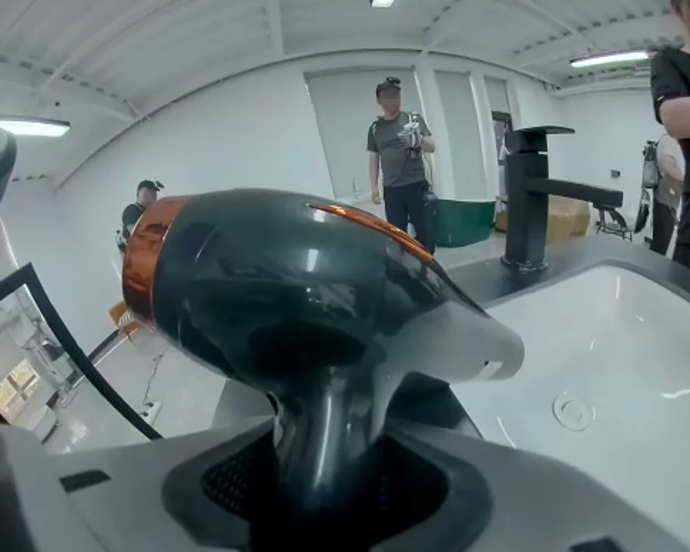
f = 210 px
the point at <146, 401> / the hair dryer located at <294, 281> distance: 199 cm
distance to the point at <206, 147> minus distance to the point at <158, 392>: 101 cm
Euclidean the point at <206, 147>–the point at <245, 273>: 309 cm
the hair dryer located at <294, 281> range from camera: 6 cm
more remote of the point at <146, 401> and the point at <200, 124>: the point at <200, 124>
true distance the point at <476, 253> to the point at <233, 274>: 286 cm
the point at <245, 273> depth value: 6 cm
camera range to the point at <233, 274>: 6 cm
